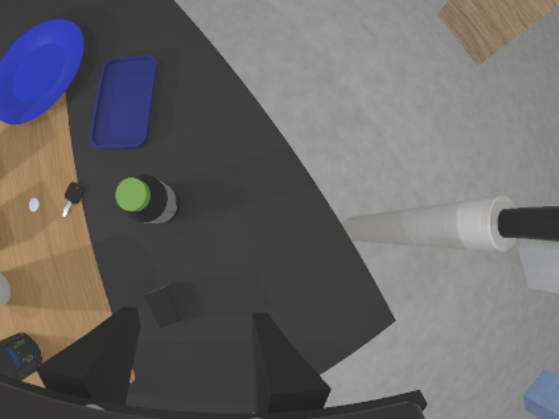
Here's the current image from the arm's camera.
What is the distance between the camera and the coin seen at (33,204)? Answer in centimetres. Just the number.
31.8
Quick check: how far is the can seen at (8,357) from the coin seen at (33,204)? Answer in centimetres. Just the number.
22.1
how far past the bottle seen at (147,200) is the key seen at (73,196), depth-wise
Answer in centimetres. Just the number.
7.8
